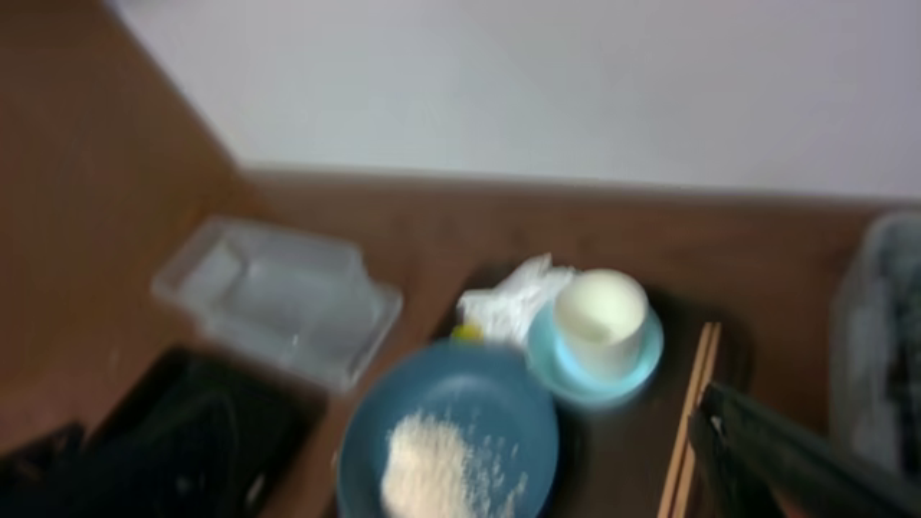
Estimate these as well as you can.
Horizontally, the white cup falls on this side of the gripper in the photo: right
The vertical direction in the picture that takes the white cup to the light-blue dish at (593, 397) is down.
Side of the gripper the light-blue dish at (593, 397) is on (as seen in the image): right
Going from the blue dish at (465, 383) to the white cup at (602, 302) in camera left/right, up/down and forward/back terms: 11.5 centimeters to the right, 8.8 centimeters up and 7.3 centimeters back.
